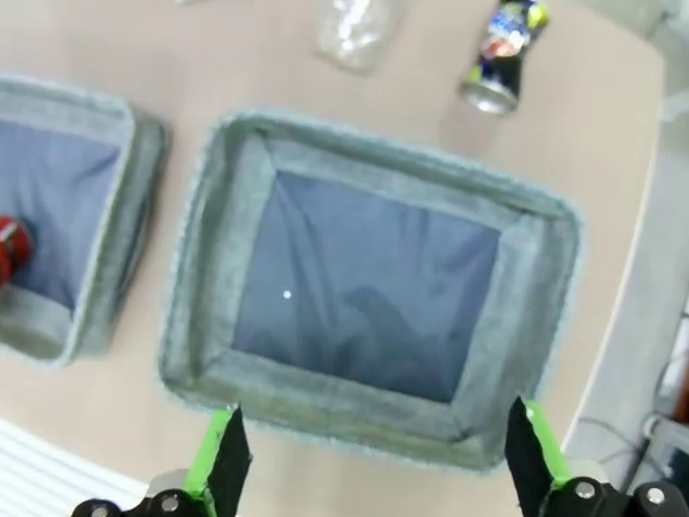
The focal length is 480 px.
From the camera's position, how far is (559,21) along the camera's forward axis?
411 mm

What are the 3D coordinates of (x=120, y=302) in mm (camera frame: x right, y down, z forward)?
(-196, 36, 389)

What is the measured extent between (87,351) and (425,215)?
1.011 feet

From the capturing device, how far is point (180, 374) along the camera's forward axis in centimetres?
34.9

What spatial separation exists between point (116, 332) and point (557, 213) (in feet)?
1.29

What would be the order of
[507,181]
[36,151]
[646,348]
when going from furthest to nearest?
[646,348] → [36,151] → [507,181]

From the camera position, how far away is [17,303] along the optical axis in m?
0.39

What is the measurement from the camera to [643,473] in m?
1.21

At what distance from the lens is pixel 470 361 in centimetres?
40.8

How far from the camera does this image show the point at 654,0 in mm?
1280

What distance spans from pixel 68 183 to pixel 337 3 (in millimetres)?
299

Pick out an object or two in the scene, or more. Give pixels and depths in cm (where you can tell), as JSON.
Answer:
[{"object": "dark can", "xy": [504, 50], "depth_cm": 36.2}, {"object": "clear crushed cup", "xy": [360, 19]}]

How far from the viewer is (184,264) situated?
1.079 ft

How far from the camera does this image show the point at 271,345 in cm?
40.4

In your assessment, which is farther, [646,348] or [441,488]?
[646,348]

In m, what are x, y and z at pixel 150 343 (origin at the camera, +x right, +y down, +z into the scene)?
(-0.176, 0.075, 0.407)

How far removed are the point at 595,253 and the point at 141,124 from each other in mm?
414

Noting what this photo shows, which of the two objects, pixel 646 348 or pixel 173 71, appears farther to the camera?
pixel 646 348
